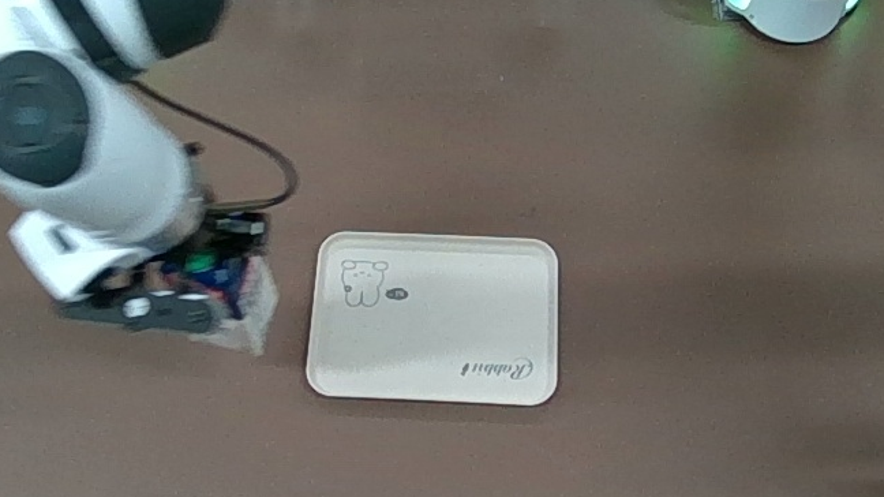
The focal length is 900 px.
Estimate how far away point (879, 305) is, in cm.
113.2
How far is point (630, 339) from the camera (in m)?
1.113
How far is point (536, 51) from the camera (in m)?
1.273
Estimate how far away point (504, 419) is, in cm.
108.0
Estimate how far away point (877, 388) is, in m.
1.090
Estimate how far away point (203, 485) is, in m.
1.066
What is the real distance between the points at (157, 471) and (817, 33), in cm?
106.0
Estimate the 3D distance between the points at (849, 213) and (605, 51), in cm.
39.6
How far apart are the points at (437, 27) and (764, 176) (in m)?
0.495
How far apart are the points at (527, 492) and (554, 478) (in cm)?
3.6
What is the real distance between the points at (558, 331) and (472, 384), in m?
0.126
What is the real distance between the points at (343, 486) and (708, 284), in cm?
52.3
